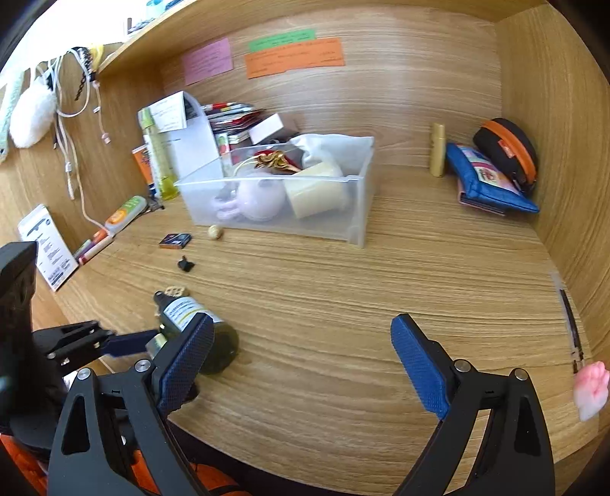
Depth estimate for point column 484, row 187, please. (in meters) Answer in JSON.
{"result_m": 0.225}
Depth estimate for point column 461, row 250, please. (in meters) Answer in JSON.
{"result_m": 0.217}
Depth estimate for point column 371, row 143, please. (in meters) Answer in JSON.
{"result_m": 0.272}
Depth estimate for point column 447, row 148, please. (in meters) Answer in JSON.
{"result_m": 0.336}
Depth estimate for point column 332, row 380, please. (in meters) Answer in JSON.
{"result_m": 0.138}
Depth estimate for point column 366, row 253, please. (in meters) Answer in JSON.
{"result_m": 0.235}
